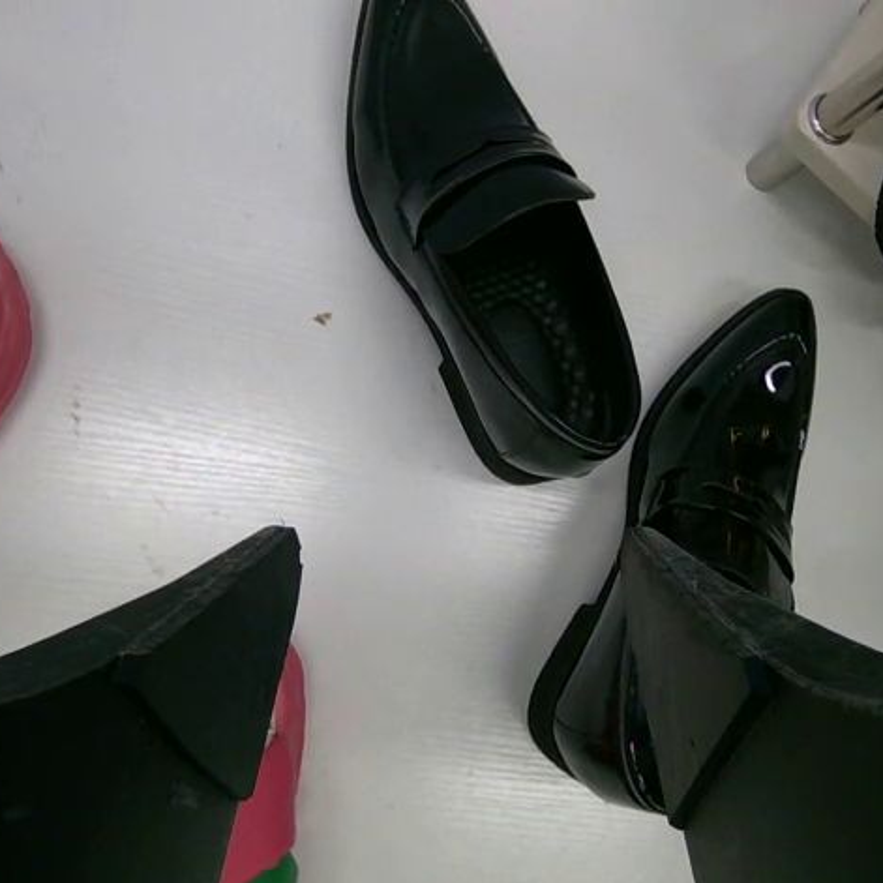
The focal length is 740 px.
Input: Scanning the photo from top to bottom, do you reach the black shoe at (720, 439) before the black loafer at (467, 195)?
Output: No
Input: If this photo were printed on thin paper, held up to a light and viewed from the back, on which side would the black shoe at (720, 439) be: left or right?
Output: Left
